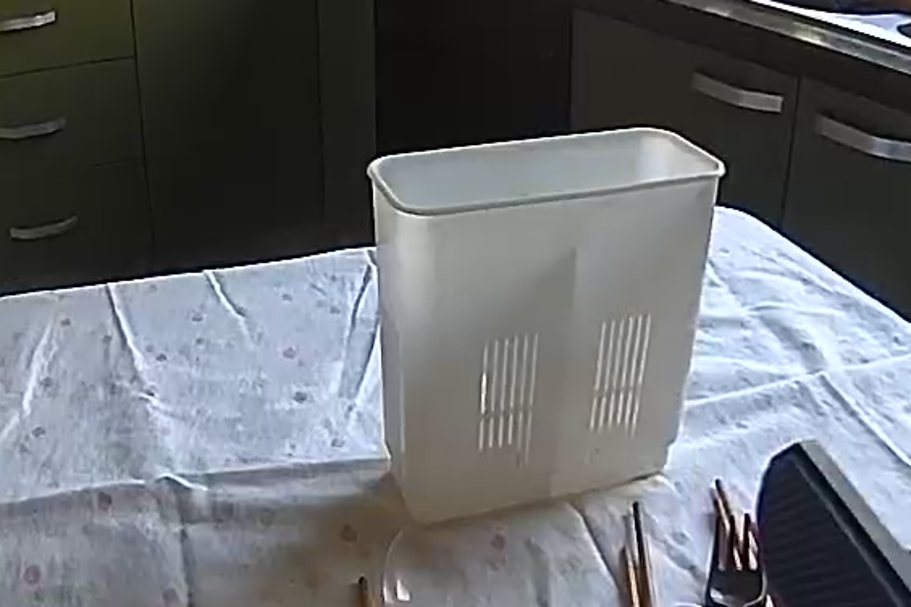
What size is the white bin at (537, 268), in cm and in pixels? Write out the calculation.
Real size: about 16.6 cm
Opposite edges: (544, 137), (564, 495)
Size in the image = sqrt((564 - 544)^2 + (495 - 137)^2) = 359 px
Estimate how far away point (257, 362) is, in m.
0.568
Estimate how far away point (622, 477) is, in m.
0.447
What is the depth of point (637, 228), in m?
0.392
